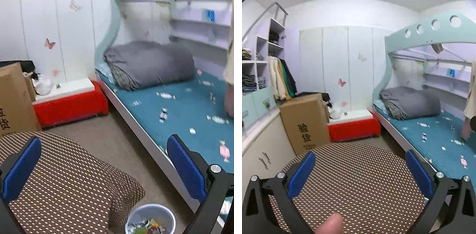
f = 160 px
Depth to the blue bed mat near <184, 119>, please.
Answer:
40 inches.
Tell me how far into the scene point <48, 135> sits, measured from the camera.
Answer:
21 inches.
Find the distance between the folded grey quilt near <150, 64> and the camera.
Answer:
54 inches.
